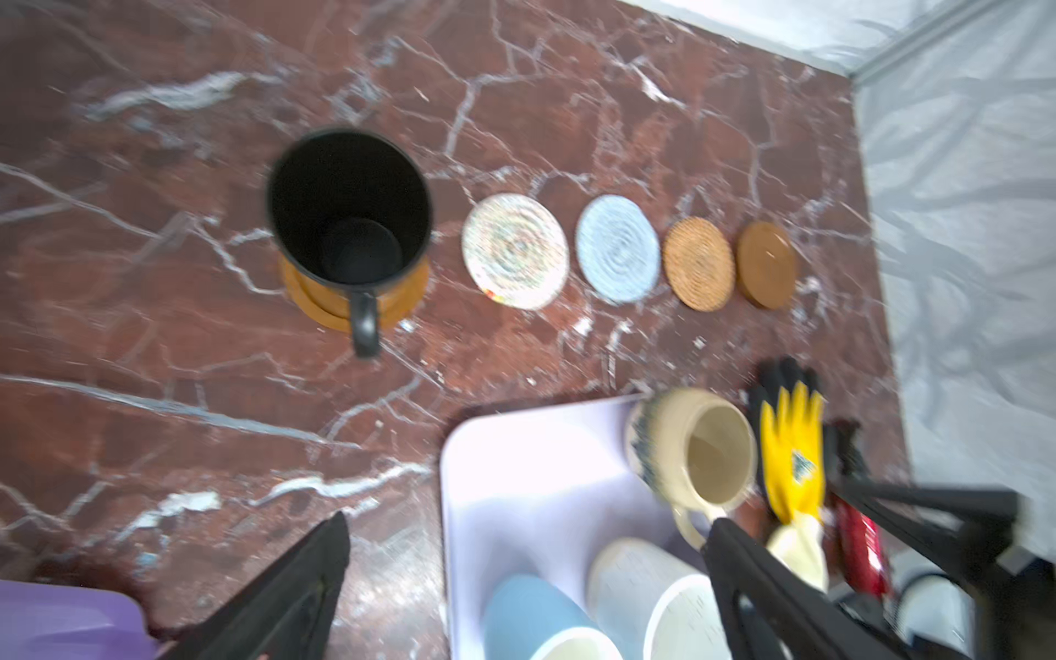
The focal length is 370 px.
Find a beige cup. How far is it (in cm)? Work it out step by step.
Pixel: (676, 466)
Edge pixels: (652, 489), (745, 418)
Size in pixels = sqrt((745 - 652)**2 + (489 - 418)**2) = 117 px
Physical size ~ 10.2 cm
Depth = focal length * physical size / size in pixels = 370 * 10.2 / 117 = 32.3 cm
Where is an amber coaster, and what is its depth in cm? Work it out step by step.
Pixel: (698, 257)
Edge pixels: (692, 217), (705, 311)
Size in pixels = sqrt((705 - 692)**2 + (311 - 217)**2) = 95 px
Physical size ~ 10.7 cm
Depth = focal length * physical size / size in pixels = 370 * 10.7 / 95 = 41.7 cm
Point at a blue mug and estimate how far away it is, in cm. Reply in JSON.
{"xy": [537, 626], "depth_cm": 24.4}
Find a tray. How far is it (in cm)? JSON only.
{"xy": [544, 493], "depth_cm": 34.5}
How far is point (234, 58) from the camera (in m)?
0.292
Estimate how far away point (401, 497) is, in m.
0.303
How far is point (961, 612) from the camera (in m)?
0.573
